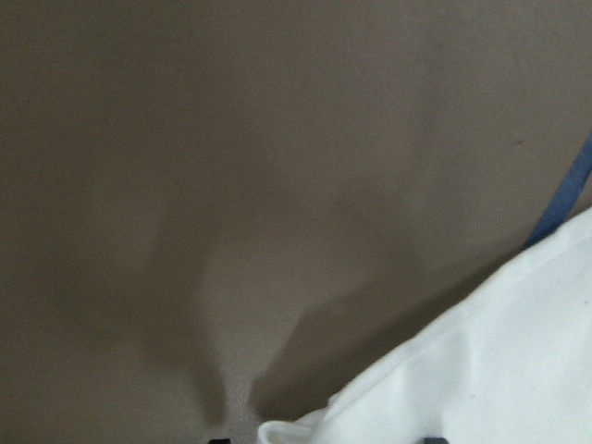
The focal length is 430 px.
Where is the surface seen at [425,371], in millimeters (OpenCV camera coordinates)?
(48, 55, 161)

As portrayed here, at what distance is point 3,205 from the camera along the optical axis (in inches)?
5.26

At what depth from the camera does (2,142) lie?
13.0 cm

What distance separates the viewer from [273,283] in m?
0.154

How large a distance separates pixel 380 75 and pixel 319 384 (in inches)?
4.52

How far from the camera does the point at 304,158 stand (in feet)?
0.485

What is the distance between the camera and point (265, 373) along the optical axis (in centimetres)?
16.0

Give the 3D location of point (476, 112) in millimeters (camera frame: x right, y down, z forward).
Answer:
(65, -40, 154)

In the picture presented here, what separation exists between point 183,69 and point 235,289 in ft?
0.246

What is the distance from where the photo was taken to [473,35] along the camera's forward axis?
0.148m

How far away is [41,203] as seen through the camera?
13.5 centimetres

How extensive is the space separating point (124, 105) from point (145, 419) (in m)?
0.110

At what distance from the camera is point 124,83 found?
0.132m

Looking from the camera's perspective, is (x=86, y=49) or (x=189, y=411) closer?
(x=86, y=49)

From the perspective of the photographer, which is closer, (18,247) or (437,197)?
(18,247)

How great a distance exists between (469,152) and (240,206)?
0.085 meters

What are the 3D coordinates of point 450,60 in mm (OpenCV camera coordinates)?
(53, -57, 149)

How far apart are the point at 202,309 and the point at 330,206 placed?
0.190 feet

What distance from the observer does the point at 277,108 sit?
0.470ft

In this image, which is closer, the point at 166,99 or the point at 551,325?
the point at 166,99
